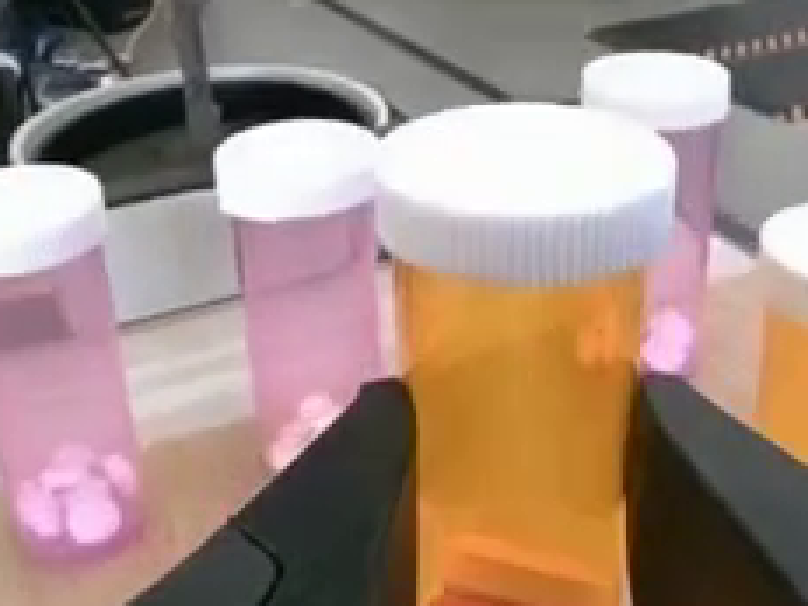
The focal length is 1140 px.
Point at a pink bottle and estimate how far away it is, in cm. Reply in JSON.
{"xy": [12, 218], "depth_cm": 16.5}
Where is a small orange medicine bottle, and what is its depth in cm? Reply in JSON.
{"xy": [522, 183], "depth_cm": 9.3}
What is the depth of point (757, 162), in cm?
264.2
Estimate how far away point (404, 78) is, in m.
3.267
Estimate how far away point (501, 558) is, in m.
0.102
